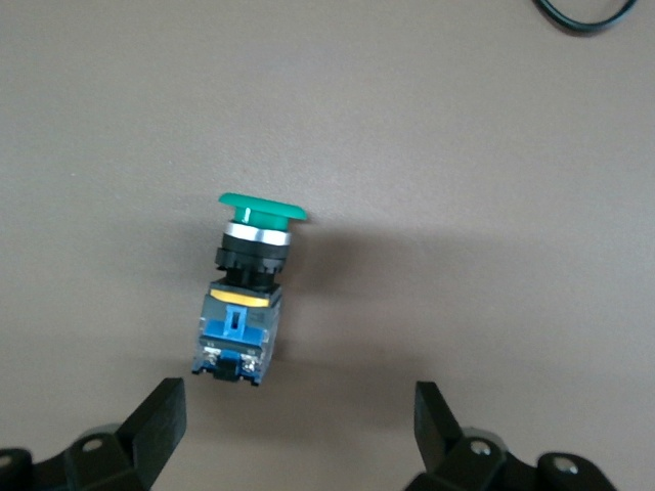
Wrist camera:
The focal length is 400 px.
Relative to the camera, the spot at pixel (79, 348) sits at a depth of 19.6 cm.
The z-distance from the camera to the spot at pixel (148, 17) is 18.9 cm.
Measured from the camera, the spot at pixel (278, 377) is 19.8 cm away.
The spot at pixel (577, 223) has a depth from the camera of 19.5 cm.
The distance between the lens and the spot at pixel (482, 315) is 19.7 cm.
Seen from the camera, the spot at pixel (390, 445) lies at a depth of 20.0 cm.
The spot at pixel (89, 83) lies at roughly 19.0 cm from the camera.
